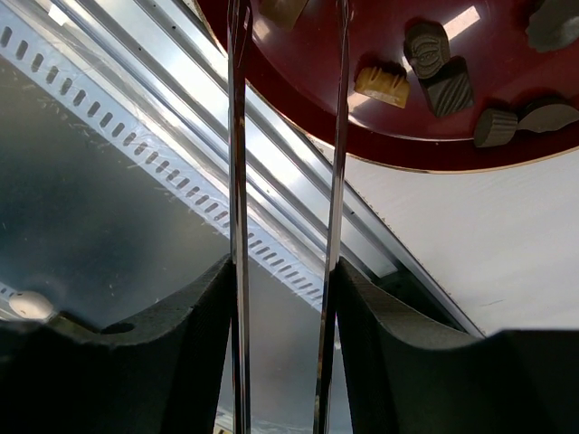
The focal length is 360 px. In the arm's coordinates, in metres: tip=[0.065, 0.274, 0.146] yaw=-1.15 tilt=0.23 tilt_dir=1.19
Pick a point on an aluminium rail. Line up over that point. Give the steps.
Aluminium rail: at (271, 163)
Going straight down, the gripper lands at: (314, 136)
Error right in the image ≈ -0.035 m
Error up in the image ≈ -0.040 m
Image right, in the arm's axes = (cos(yaw), sin(yaw)) = (cos(-1.15), sin(-1.15)) = (0.408, -0.913)
Image up, in the arm's axes = (-sin(yaw), cos(yaw)) = (0.913, 0.408)
Move = error right × image right + error up × image up = -0.035 × (0.408, -0.913) + (-0.040) × (0.913, 0.408) = (-0.051, 0.016) m
New position = tip + move = (0.065, 0.274) + (-0.051, 0.016) = (0.014, 0.290) m
Length of the move = √((-0.051)² + 0.016²) = 0.053 m
Lined up to begin with (within 0.02 m)? 0.053 ≥ 0.02, so no
